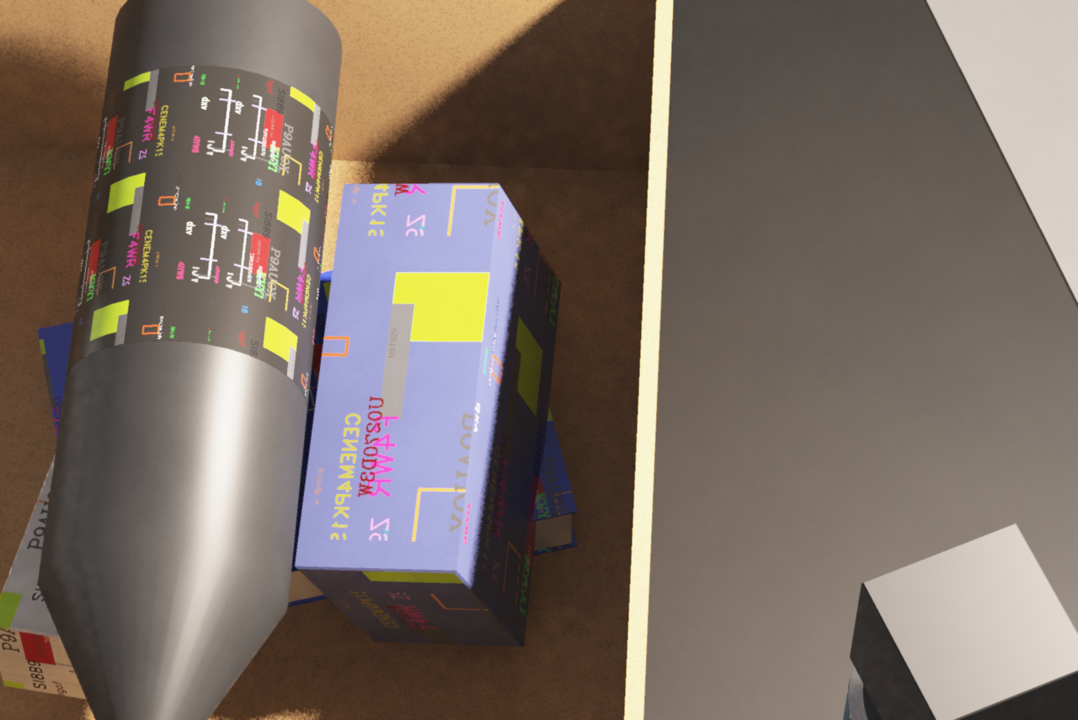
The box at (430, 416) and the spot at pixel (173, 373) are 9.8 cm apart.
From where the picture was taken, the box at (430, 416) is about 118.3 cm away.
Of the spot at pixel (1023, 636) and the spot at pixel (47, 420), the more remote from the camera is the spot at pixel (47, 420).
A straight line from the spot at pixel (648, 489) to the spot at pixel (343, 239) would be 17.9 cm long.
